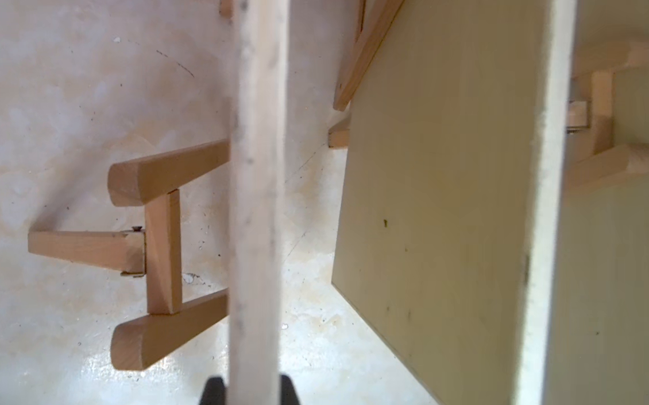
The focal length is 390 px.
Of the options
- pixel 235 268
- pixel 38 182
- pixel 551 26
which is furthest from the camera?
pixel 38 182

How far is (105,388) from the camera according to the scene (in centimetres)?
36.7

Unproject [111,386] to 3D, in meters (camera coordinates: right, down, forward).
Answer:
(-0.218, 0.177, 0.370)

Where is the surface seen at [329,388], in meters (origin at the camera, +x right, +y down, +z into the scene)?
(0.001, 0.204, 0.480)

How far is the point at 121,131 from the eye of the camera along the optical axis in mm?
363

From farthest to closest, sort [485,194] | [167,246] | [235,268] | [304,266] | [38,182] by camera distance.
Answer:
[304,266], [38,182], [167,246], [485,194], [235,268]

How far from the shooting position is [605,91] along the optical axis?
32.9 cm

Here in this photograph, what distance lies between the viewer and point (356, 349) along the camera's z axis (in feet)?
1.623

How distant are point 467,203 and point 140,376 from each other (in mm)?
366

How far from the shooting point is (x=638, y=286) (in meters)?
0.308

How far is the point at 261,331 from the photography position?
0.067 metres

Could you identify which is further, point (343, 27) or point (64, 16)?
point (343, 27)

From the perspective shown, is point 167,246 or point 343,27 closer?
point 167,246

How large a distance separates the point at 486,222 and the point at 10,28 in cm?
42.8

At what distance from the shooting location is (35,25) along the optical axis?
32.6 centimetres

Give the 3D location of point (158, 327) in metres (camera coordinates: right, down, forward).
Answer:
(-0.078, 0.055, 0.174)

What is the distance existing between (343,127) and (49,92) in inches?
12.84

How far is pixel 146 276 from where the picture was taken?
0.189 metres

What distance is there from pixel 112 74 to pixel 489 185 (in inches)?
14.18

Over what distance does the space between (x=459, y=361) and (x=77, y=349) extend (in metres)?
0.361

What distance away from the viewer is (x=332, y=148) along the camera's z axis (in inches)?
18.41

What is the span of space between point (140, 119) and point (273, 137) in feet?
1.191

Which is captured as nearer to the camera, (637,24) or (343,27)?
(637,24)
